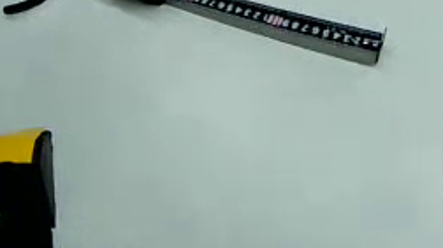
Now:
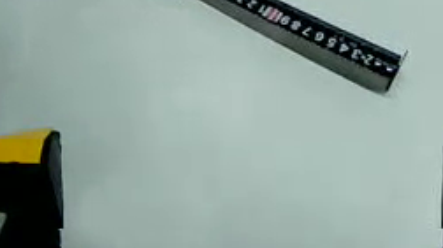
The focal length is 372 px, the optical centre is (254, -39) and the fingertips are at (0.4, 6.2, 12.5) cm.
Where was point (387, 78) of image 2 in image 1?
[375, 53]
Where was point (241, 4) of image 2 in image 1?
[248, 17]
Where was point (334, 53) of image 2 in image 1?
[329, 41]
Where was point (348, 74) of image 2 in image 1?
[342, 55]
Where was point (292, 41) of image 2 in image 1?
[293, 37]
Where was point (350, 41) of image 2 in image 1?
[340, 29]
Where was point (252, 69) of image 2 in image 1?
[256, 67]
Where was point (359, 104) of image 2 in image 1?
[351, 80]
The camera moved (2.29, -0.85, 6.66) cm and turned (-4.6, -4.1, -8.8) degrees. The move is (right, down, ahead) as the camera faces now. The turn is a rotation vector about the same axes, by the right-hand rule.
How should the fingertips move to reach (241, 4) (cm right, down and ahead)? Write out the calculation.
In image 1: (248, 17)
Lens distortion: small
With the camera's turn undone = (248, 17) rotated by (4.6, 4.1, 8.8) degrees = (268, -13)
Parallax in x = 268 - 241 = 27 px
Pixels from centre = 268 - 254 = 14 px
Depth = (focal length × move right - pixels from centre × move ahead) / parallax = (372 × 2.29 - 14 × 6.66) / 27 = (851.88 - 93.24) / 27 = 758.64 / 27 = 28.1 cm
Right of the camera = (x - centre x) × depth / focal length = (241 - 254) × 28.1 / 372 = -1.0 cm
Down from the camera = (y - centre y) × depth / focal length = (4 - (-39)) × 28.1 / 372 = 3.2 cm
From the fingertips = (right, down, depth) - fingertips = (-1.0, 3.2, 28.1) - (0.4, 6.2, 12.5) = (-1.4, -3.0, 15.6) cm
Between the fingers? no
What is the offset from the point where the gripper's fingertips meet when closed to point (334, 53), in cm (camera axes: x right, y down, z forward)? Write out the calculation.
In image 1: (329, 41)
Lens distortion: small
With the camera's turn undone = (329, 41) rotated by (4.6, 4.1, 8.8) degrees = (345, 24)
Parallax in y = 24 - 53 = -29 px
Pixels from centre = 24 - (-39) = 63 px
Depth = (focal length × move down - pixels from centre × move ahead) / parallax = (372 × (-0.85) - 63 × 6.66) / (-29) = (-316.2 - 419.58) / (-29) = -735.78 / (-29) = 25.4 cm
Right of the camera ≈ 5.7 cm
Down from the camera ≈ 6.5 cm
From the fingertips = (right, down, depth) - fingertips = (5.7, 6.5, 25.4) - (0.4, 6.2, 12.5) = (5.3, 0.3, 12.9) cm
Between the fingers? no
